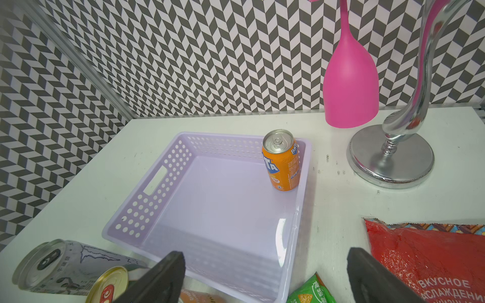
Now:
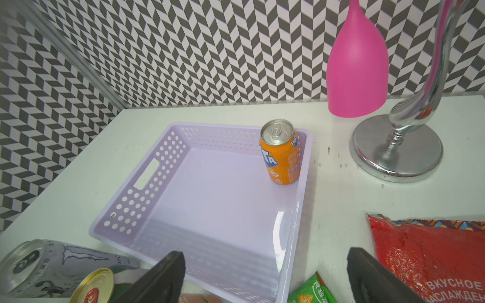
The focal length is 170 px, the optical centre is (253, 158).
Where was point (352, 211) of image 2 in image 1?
[349, 216]
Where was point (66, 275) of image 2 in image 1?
[83, 273]
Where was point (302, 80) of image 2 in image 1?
[302, 92]
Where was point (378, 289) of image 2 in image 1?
on the gripper
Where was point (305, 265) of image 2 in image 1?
[305, 267]
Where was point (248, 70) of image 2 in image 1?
[251, 83]
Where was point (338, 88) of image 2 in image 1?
[334, 102]
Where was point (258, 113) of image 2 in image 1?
[260, 123]
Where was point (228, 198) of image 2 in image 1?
[232, 203]
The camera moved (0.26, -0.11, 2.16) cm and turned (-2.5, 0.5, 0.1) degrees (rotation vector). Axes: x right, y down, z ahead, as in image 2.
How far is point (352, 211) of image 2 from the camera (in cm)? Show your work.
Match in image 1: (349, 216)
Lens distortion: small
Without the rotation = (349, 216) rotated by (2.5, -0.5, -0.1) degrees = (346, 207)
Disparity in x = 346 - 352 = -6 px, too small to triangulate
Depth by eye ≈ 28.6 cm
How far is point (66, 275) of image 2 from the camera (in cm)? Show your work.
Match in image 1: (83, 273)
Lens distortion: small, but non-square pixels can throw off triangulation
Depth by eye ≈ 21.4 cm
